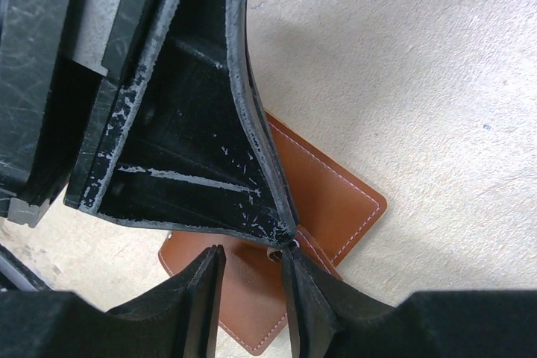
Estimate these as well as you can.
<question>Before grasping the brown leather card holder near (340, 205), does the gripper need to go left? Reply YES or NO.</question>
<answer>NO</answer>
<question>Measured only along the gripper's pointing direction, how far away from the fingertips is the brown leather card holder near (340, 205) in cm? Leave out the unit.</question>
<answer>0.8</answer>
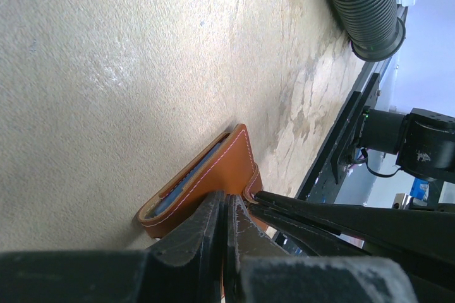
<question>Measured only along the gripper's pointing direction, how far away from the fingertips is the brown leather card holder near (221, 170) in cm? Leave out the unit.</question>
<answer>1.3</answer>
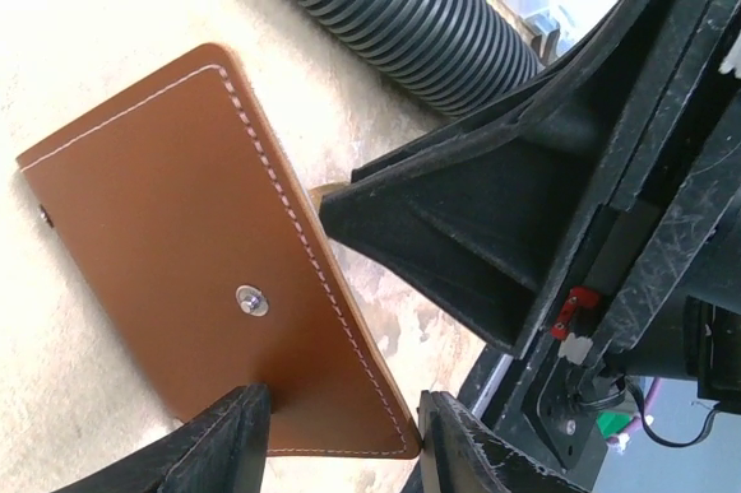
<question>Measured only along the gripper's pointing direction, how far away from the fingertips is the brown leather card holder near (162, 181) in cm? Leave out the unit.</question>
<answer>2.4</answer>
